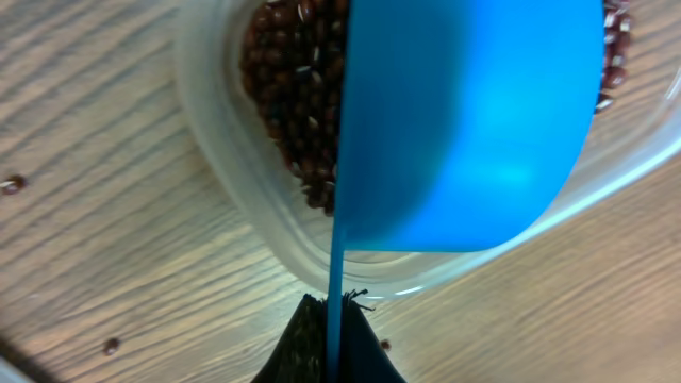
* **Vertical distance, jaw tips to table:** 9 cm
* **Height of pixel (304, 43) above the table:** 3 cm
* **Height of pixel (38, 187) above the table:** 0 cm
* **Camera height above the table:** 16 cm
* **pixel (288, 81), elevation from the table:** 3 cm
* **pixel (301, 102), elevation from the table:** 3 cm
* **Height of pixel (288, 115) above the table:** 3 cm
